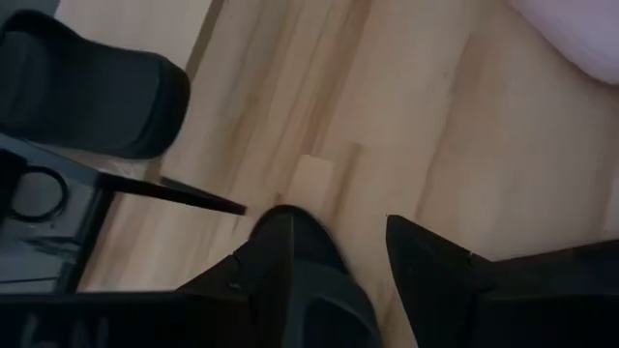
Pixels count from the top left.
Query: What three-part shift, in the hand's frame, reaches the pink slide in centimeters? Format: JSON Count right and up and forward as positive.
Result: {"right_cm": 22.9, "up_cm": 9.0, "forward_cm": 21.5}
